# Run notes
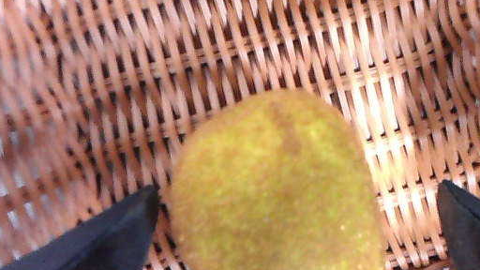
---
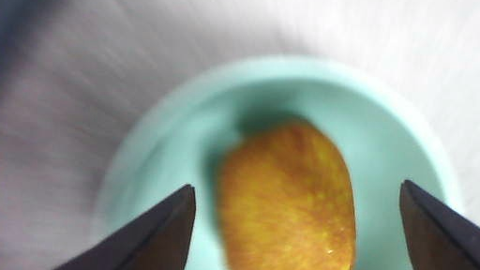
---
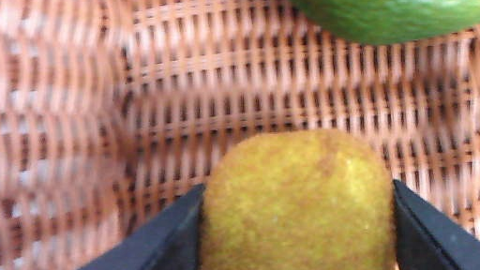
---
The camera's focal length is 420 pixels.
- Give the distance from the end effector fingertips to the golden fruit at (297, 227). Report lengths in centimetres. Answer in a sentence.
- The gap is 2.8cm.
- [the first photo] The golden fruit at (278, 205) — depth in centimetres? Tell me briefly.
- Around 9.9cm.
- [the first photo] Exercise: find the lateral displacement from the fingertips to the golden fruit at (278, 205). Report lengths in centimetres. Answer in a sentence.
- I'd say 0.6cm left.
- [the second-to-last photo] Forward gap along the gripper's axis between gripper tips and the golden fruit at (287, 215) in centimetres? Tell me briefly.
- Approximately 2.2cm.
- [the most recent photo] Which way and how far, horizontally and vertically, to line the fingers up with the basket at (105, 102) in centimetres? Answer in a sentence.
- Translate 6.7cm left and 1.7cm up.
